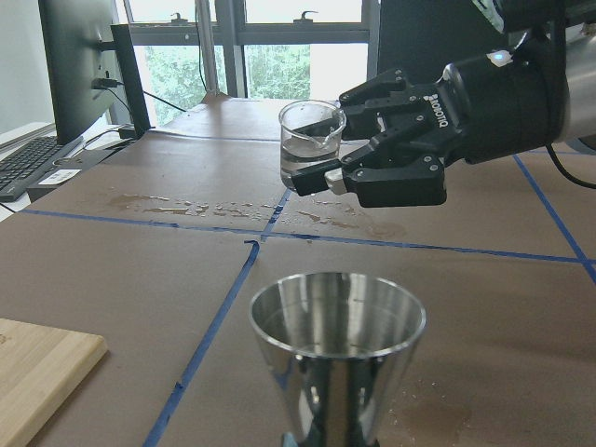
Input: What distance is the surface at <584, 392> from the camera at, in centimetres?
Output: 35.3
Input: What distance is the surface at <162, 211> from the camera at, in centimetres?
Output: 66.3
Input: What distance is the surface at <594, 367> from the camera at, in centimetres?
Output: 37.5
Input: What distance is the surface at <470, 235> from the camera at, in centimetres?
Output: 58.0
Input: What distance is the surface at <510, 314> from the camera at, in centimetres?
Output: 44.0
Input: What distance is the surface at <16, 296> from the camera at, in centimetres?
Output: 48.3
